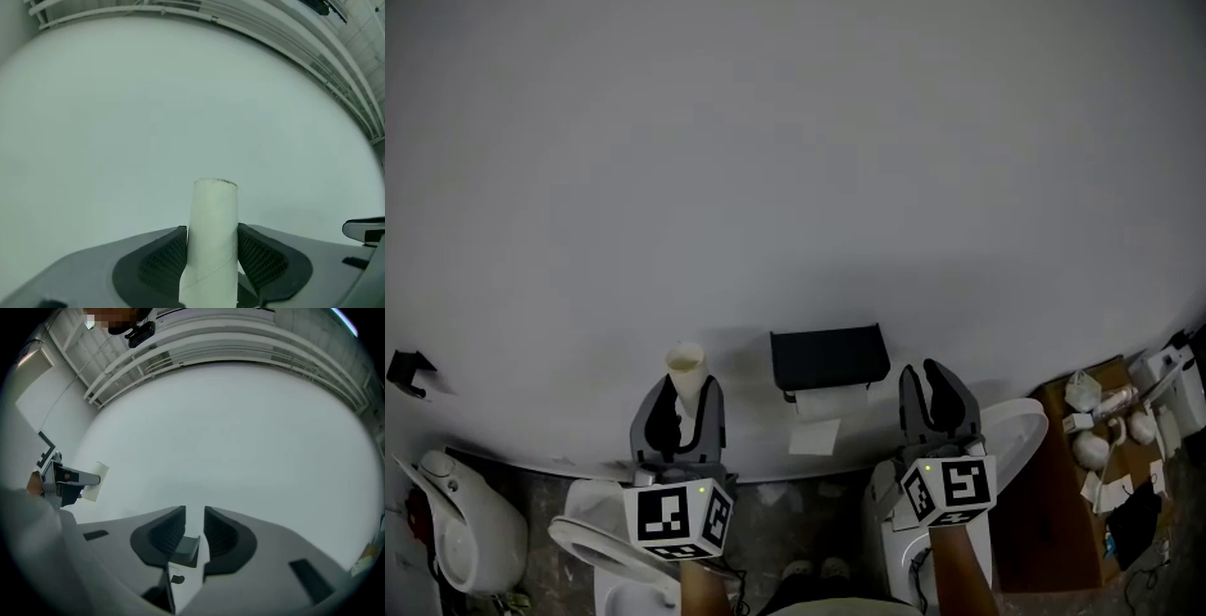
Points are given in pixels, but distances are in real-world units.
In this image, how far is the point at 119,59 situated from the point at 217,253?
61.5 centimetres

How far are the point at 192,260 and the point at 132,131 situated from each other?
264mm

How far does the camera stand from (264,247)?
6.3 centimetres

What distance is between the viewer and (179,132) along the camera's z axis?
28.5 centimetres

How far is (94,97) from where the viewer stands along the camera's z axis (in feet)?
0.968

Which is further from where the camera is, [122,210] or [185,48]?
[185,48]

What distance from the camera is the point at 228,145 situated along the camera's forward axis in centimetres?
28.8

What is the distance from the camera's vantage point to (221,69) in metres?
0.458

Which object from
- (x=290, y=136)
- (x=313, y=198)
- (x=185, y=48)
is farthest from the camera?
(x=185, y=48)

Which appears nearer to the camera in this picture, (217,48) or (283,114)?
(283,114)

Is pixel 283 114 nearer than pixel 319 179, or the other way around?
pixel 319 179

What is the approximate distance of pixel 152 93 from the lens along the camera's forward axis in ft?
1.076

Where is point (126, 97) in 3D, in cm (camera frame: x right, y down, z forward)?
(-17.8, -15.3, 31.0)

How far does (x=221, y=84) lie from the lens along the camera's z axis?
401mm

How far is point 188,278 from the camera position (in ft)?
0.286

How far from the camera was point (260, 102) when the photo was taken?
1.310 feet

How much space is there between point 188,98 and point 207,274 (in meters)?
0.364

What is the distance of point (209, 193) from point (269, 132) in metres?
0.330

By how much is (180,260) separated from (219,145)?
23.7cm

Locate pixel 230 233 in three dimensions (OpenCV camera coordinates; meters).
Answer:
(0.032, 0.069, 0.094)

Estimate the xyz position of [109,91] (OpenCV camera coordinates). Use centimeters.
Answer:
(-23.4, -17.5, 31.1)

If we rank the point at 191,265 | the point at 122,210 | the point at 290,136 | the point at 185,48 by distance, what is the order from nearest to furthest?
1. the point at 191,265
2. the point at 122,210
3. the point at 290,136
4. the point at 185,48

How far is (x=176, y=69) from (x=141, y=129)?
0.890ft
